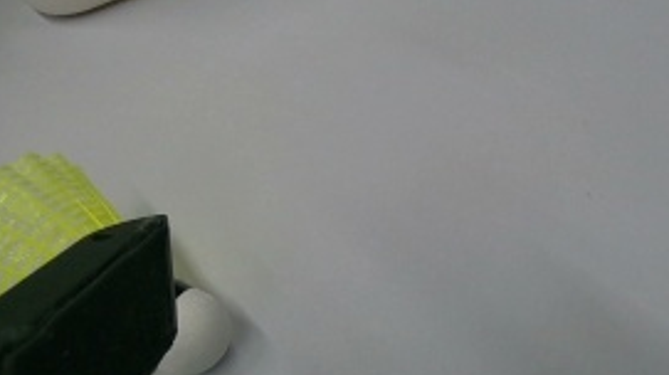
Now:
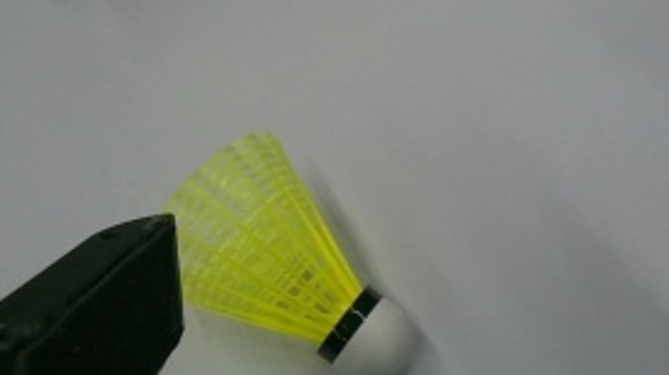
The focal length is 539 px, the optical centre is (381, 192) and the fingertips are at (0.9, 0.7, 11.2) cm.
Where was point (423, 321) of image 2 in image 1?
[247, 309]
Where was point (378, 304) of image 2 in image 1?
[185, 293]
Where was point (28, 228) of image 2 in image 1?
out of view
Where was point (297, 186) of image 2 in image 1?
[92, 198]
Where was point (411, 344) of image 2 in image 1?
[229, 327]
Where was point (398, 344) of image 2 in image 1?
[212, 327]
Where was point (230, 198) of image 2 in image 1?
[11, 214]
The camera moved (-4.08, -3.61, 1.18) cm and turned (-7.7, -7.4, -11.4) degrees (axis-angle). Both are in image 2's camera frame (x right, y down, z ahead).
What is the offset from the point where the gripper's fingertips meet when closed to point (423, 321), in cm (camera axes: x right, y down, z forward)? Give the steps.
Same point in image 1: (247, 309)
Lens distortion: small
With the camera's turn undone = (247, 309) rotated by (7.7, 7.4, 11.4) degrees = (308, 213)
Parallax in x = 308 - 423 = -115 px
Pixels from centre = 308 - 381 = -73 px
Depth = (focal length * move right - pixels from centre * move ahead) / parallax = (539 * (-4.08) - (-73) * 1.18) / (-115) = (-2199.12 - (-86.14)) / (-115) = -2112.98 / (-115) = 18.4 cm
Right of the camera = (x - centre x) * depth / focal length = (423 - 381) * 18.4 / 539 = 1.4 cm
Down from the camera = (y - centre y) * depth / focal length = (321 - 192) * 18.4 / 539 = 4.4 cm
Offset = (right, down, depth) - fingertips = (1.4, 4.4, 18.4) - (0.9, 0.7, 11.2) = (0.5, 3.7, 7.2) cm
Is that point where the fingertips would close? no
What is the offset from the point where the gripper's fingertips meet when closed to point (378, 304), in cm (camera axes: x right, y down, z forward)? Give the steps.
Same point in image 1: (185, 293)
Lens distortion: small
With the camera's turn undone = (185, 293) rotated by (7.7, 7.4, 11.4) degrees = (254, 186)
Parallax in x = 254 - 378 = -124 px
Pixels from centre = 254 - 381 = -127 px
Depth = (focal length * move right - pixels from centre * move ahead) / parallax = (539 * (-4.08) - (-127) * 1.18) / (-124) = (-2199.12 - (-149.86)) / (-124) = -2049.26 / (-124) = 16.5 cm
Right of the camera = (x - centre x) * depth / focal length = (378 - 381) * 16.5 / 539 = -0.1 cm
Down from the camera = (y - centre y) * depth / focal length = (304 - 192) * 16.5 / 539 = 3.4 cm
Offset = (right, down, depth) - fingertips = (-0.1, 3.4, 16.5) - (0.9, 0.7, 11.2) = (-1.0, 2.7, 5.3) cm
Is that point where the fingertips would close? no
